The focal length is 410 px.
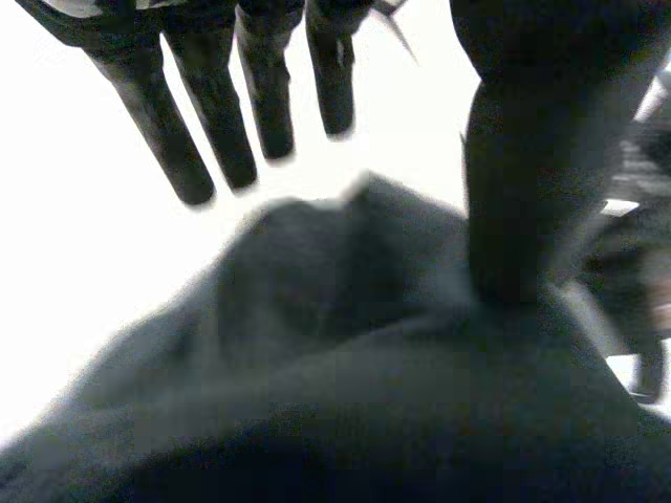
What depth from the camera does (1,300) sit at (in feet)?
1.784

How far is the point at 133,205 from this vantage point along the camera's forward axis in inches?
27.19

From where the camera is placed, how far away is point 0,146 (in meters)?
0.619

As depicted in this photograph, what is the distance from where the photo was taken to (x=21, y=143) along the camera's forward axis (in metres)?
0.634

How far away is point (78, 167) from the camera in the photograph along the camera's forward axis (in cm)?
66.8

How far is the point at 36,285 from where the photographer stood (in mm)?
579

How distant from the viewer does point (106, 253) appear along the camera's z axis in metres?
0.665

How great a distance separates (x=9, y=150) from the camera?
0.627 m

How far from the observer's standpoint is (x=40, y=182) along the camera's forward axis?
0.642 m
